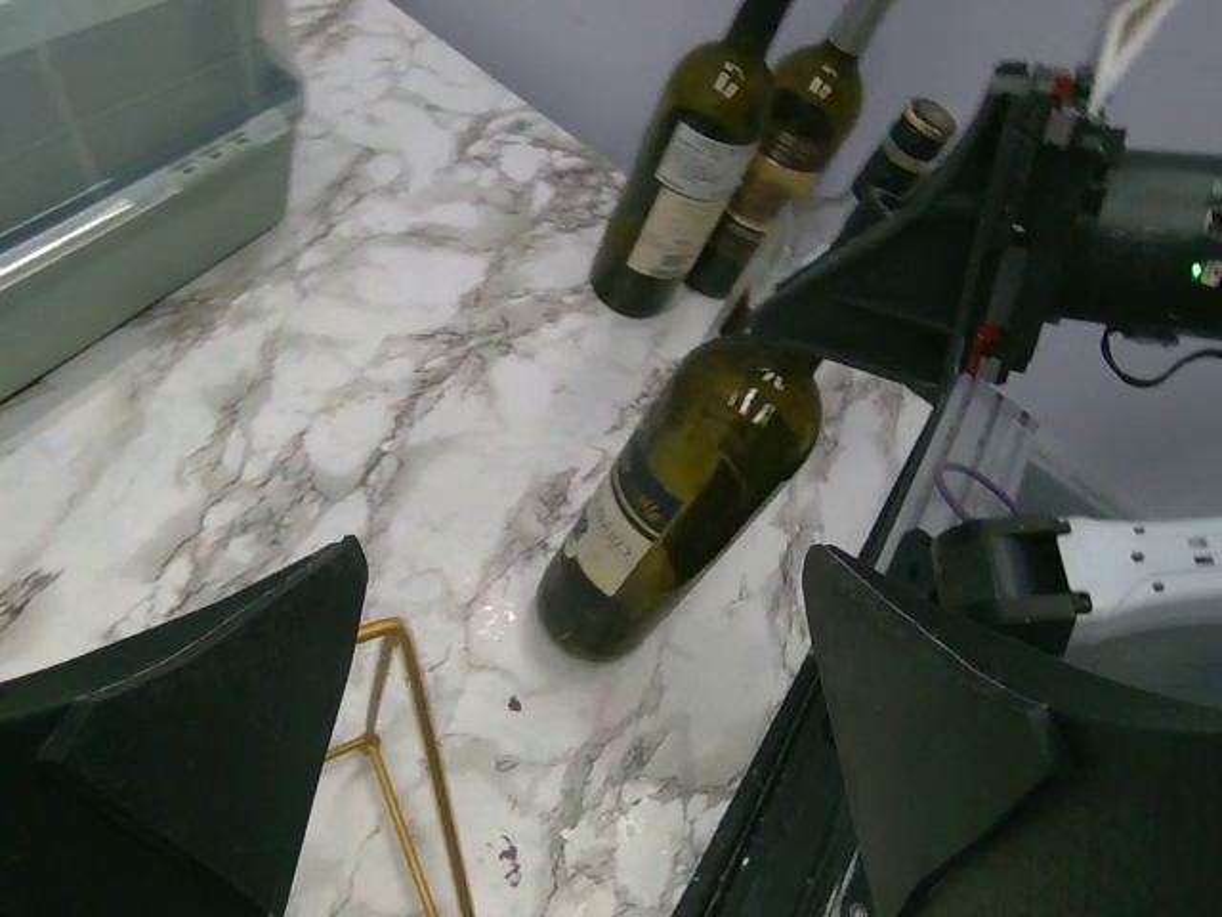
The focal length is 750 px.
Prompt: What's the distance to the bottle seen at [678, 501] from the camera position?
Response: About 33.9 cm.

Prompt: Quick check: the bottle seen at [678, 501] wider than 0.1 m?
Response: Nope.

